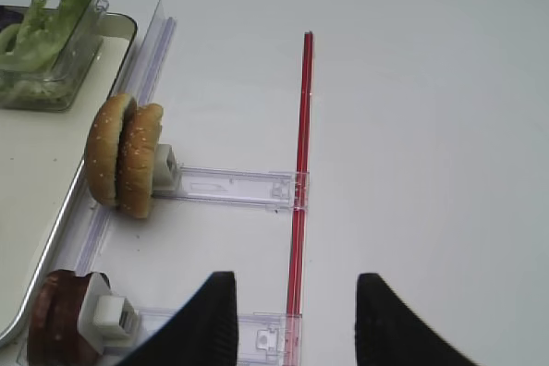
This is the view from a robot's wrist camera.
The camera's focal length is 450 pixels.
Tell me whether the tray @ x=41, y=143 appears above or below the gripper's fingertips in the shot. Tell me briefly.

In the shot, the tray @ x=41, y=143 is above the gripper's fingertips.

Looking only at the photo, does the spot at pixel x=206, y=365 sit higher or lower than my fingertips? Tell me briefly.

The spot at pixel x=206, y=365 is lower in the photo.

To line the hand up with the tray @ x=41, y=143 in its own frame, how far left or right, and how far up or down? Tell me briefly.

You'd move 23.2 cm to the left and 4.5 cm down.

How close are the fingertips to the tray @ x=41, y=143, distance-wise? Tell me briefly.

It's 38.3 cm.

